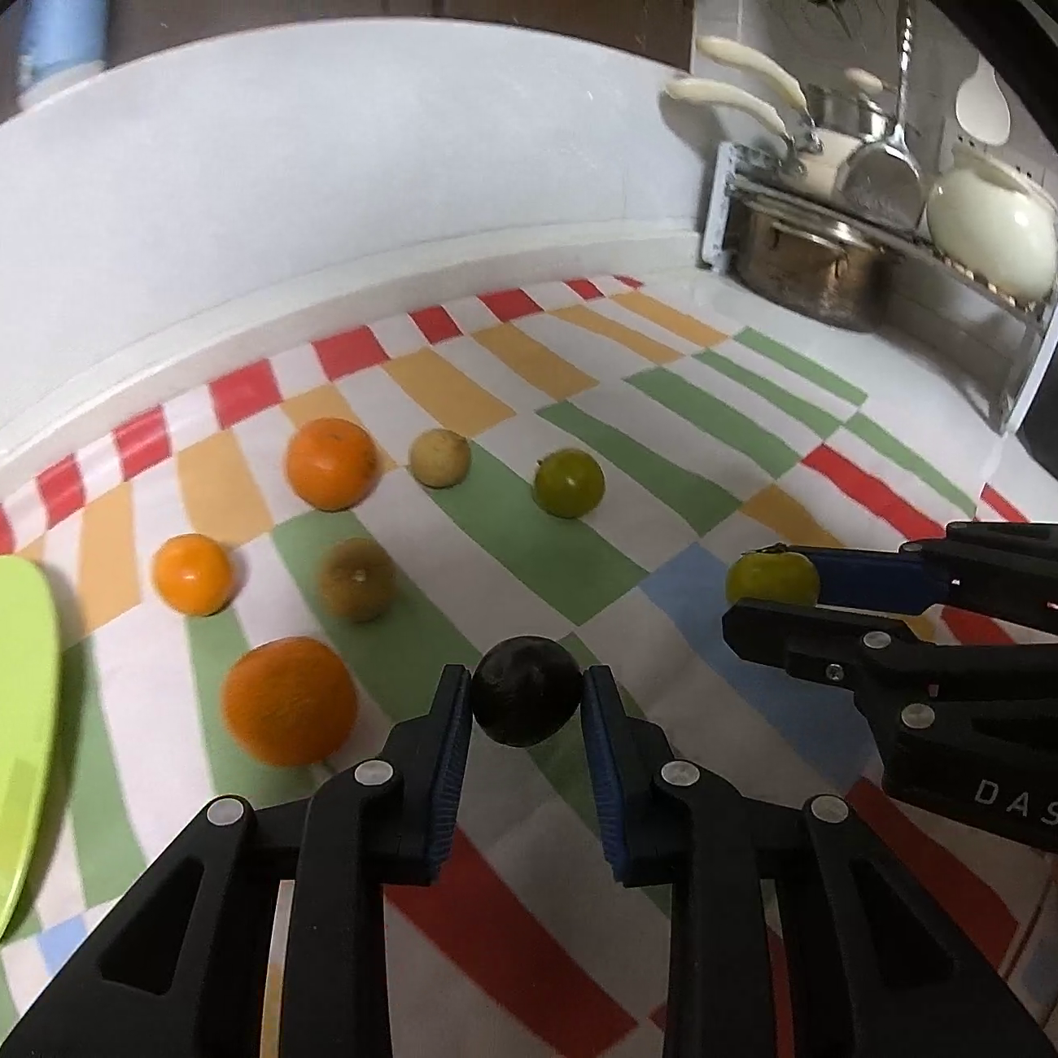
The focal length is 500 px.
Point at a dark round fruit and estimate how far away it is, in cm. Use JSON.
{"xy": [524, 681], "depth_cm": 11.2}
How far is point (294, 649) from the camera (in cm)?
12.7
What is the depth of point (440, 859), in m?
0.069
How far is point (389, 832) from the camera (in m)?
0.067
